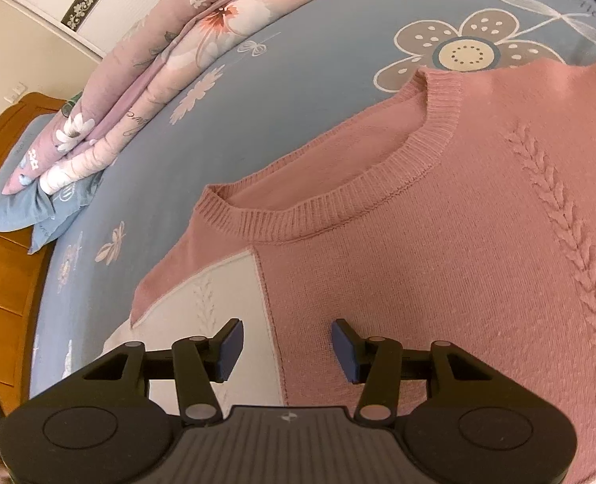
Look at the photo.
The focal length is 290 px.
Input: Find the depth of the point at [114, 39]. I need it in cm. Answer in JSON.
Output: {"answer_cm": 148.2}
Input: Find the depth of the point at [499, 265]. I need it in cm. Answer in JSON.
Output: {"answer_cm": 11.9}
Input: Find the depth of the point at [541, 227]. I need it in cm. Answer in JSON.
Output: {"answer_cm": 11.0}
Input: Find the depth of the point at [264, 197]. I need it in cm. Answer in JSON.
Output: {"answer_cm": 22.6}
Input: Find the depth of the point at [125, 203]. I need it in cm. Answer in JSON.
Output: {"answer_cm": 46.6}
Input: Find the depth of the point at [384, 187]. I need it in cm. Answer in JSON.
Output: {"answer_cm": 16.7}
